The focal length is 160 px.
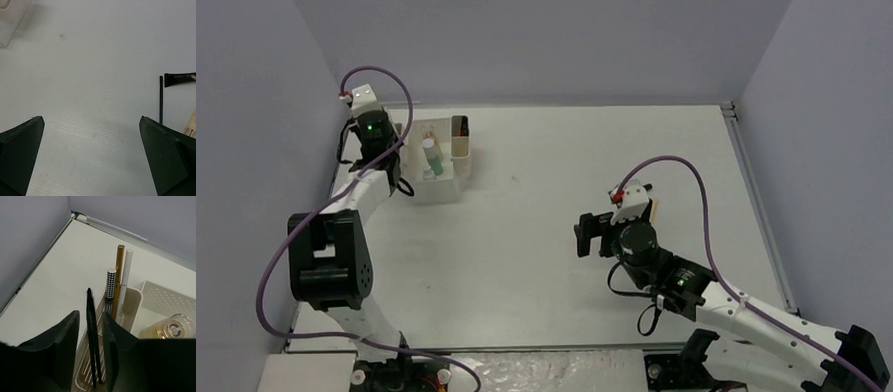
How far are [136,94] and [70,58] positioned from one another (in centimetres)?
17.8

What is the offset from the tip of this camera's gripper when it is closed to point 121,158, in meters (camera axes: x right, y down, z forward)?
(0.049, 0.088, 0.143)

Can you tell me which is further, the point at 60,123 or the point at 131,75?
the point at 131,75

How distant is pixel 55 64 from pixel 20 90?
10.2 cm

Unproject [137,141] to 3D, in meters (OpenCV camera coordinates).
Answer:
(0.073, 0.081, 0.301)

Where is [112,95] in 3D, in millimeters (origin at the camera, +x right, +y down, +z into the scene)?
(30, -5, 340)

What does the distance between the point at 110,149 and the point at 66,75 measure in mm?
190

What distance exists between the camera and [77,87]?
0.354 m

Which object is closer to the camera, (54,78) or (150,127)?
(150,127)

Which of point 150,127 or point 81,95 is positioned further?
point 81,95

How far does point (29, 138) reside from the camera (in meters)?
0.116

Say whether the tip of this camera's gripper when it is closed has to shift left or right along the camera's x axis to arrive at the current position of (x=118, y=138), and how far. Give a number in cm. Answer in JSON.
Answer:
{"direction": "right", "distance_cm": 4.5}

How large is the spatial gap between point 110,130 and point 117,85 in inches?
3.92

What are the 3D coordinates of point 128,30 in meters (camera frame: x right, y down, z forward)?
(0.077, -0.168, 0.405)

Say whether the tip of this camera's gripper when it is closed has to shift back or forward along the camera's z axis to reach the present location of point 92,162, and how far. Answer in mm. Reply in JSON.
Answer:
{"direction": "forward", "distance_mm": 144}

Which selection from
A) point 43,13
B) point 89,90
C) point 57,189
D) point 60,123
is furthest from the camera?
point 43,13

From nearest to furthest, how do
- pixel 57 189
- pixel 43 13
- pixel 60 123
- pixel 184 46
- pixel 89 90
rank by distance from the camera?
1. pixel 57 189
2. pixel 60 123
3. pixel 89 90
4. pixel 184 46
5. pixel 43 13

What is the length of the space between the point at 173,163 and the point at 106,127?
0.229 m

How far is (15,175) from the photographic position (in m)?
0.094

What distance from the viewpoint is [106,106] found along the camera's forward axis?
13.06 inches

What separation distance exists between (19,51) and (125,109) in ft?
1.010

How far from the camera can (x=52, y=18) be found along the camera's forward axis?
0.445m

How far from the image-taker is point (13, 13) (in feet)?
1.261

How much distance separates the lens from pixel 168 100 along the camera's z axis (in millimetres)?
327

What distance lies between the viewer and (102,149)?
0.300m

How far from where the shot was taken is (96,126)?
317mm

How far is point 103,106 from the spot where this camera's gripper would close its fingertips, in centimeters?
18.5
